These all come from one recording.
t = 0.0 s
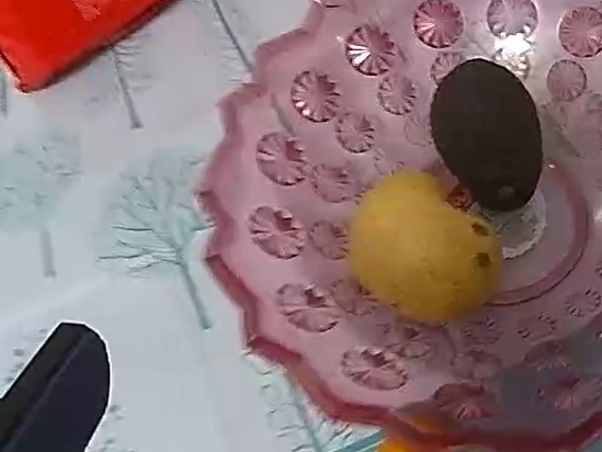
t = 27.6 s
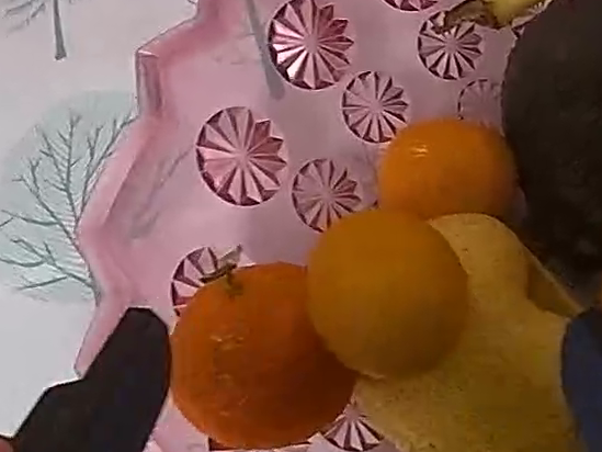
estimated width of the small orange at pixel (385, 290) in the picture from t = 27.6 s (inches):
1.2
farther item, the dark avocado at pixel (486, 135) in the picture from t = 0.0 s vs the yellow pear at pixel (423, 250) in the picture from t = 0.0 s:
dark avocado
